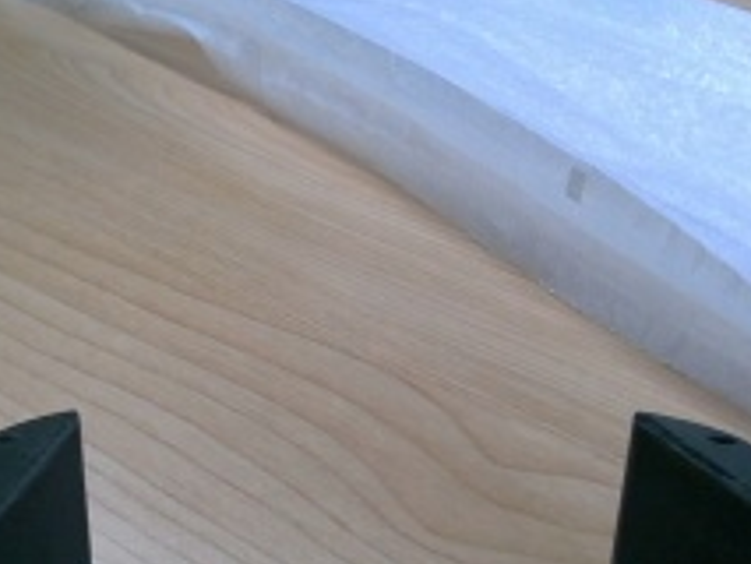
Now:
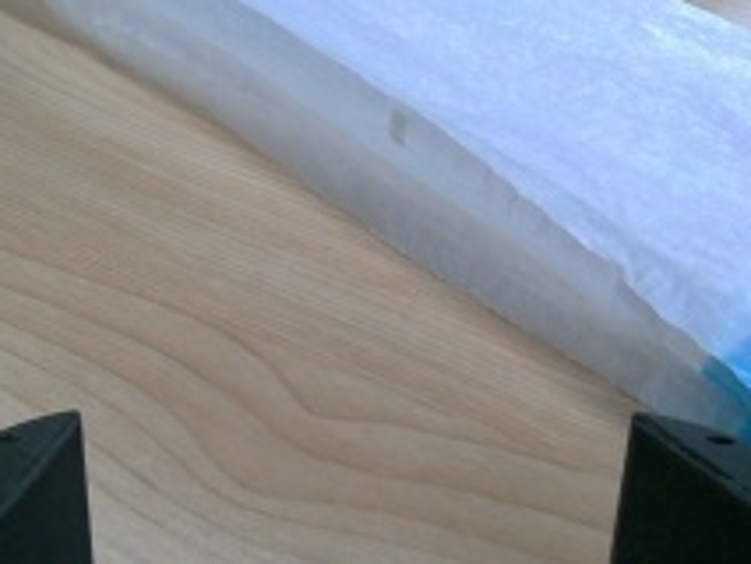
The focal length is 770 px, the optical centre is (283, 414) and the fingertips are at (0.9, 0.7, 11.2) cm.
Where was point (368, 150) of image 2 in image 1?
[541, 205]
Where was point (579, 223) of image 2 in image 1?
out of view
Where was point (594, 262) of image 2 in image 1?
out of view
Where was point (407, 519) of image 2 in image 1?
out of view
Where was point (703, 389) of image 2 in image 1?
out of view
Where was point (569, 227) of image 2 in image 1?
out of view
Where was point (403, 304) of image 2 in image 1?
[576, 357]
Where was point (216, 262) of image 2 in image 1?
[390, 311]
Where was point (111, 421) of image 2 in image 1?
[300, 462]
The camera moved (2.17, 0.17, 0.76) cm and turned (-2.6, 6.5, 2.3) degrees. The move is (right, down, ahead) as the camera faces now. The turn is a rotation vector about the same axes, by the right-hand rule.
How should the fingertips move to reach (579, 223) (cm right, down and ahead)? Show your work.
In image 1: out of view, so can't triangulate
Estimated depth ~ 18.2 cm
Right of the camera = (x - centre x) * depth / focal length = (579 - 283) * 18.2 / 770 = 7.0 cm
Down from the camera = (y - centre y) * depth / focal length = (223 - 414) * 18.2 / 770 = -4.5 cm
From the fingertips = (right, down, depth) - fingertips = (7.0, -4.5, 18.2) - (0.9, 0.7, 11.2) = (6.1, -5.2, 7.0) cm
Between the fingers? no
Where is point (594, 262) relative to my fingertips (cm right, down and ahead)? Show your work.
In image 1: out of view, so can't triangulate
Estimated depth ~ 17.8 cm
Right of the camera = (x - centre x) * depth / focal length = (594 - 283) * 17.8 / 770 = 7.2 cm
Down from the camera = (y - centre y) * depth / focal length = (262 - 414) * 17.8 / 770 = -3.5 cm
From the fingertips = (right, down, depth) - fingertips = (7.2, -3.5, 17.8) - (0.9, 0.7, 11.2) = (6.3, -4.2, 6.6) cm
Between the fingers? no
